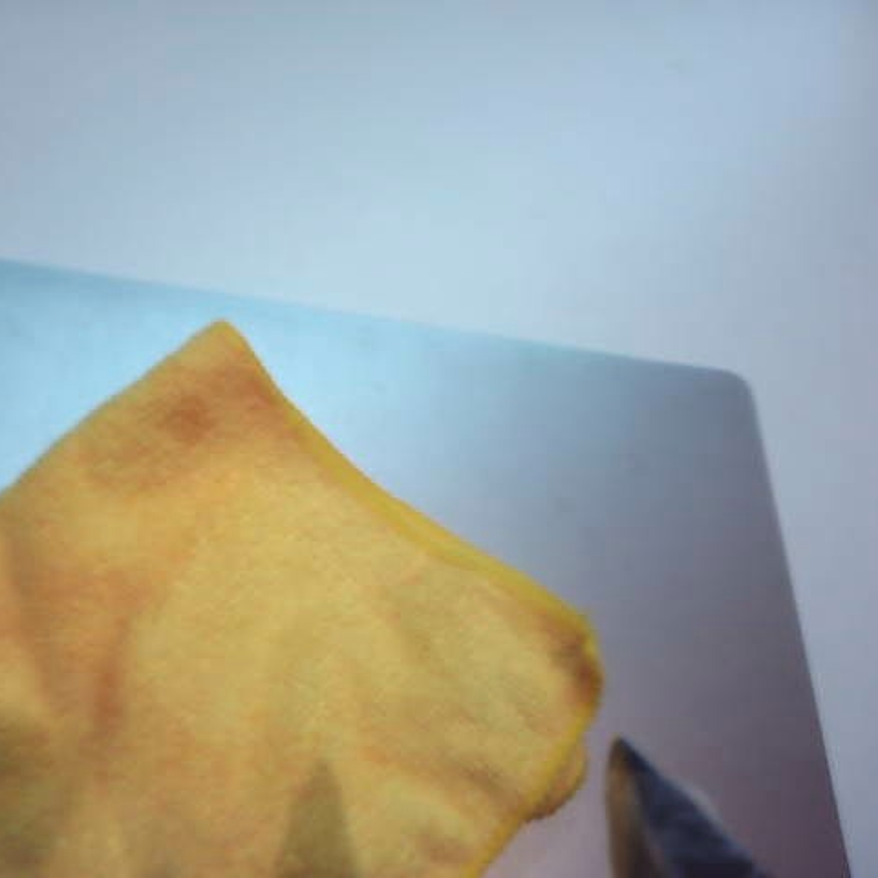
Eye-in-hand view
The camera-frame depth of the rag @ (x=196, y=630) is twenty centimetres.
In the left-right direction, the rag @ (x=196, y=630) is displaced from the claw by three centimetres left.
